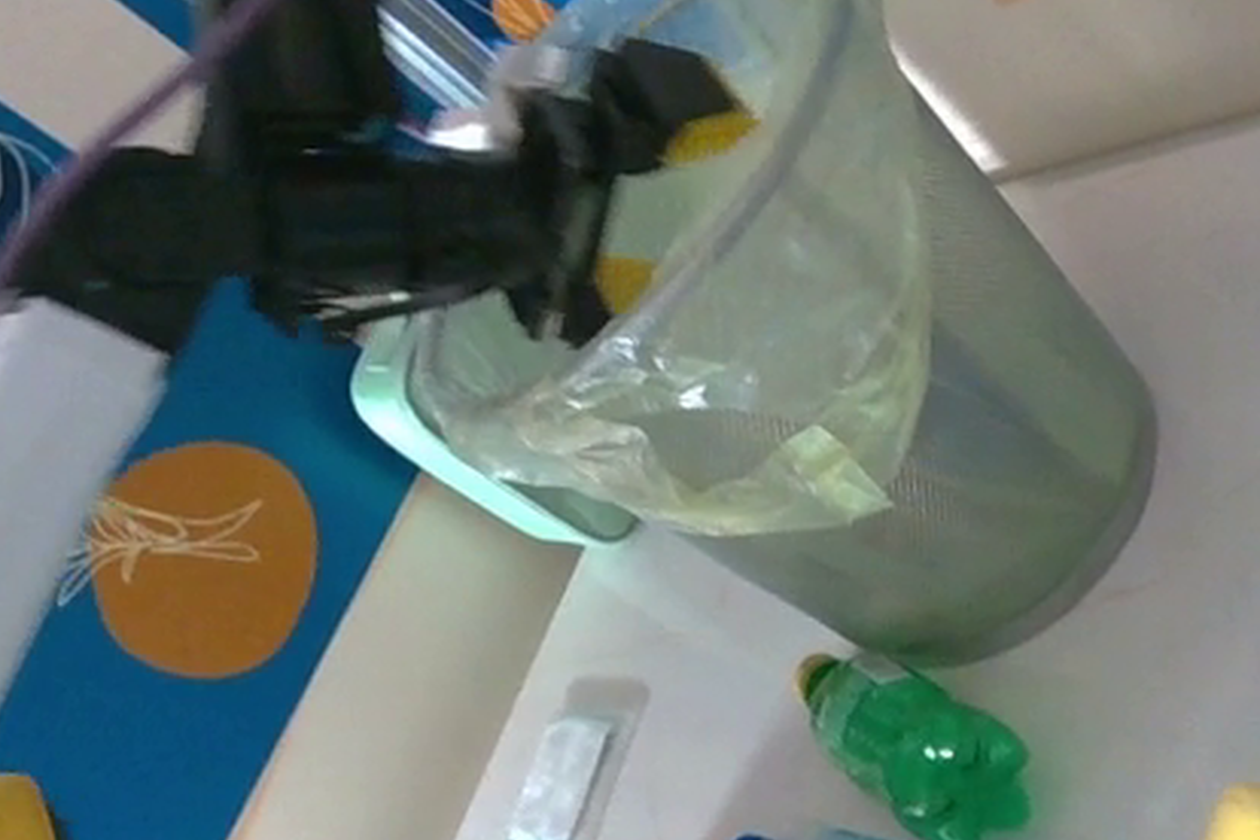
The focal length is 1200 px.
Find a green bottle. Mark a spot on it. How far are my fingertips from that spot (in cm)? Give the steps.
Where the fingertips would meet: pixel (625, 838), depth ≈ 9.4 cm
Green bottle: pixel (935, 759), depth ≈ 50.3 cm
Forward = object depth − fingertip depth = 50.3 − 9.4 = 40.9 cm
Right of the fingertips ≈ 13.7 cm
Down from the fingertips ≈ 11.3 cm
Total distance = √(forward² + right² + down²) = √(40.9² + 13.7² + 11.3²) = 44.6 cm
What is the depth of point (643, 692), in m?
0.78
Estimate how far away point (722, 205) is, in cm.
42.3
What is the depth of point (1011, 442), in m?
0.52
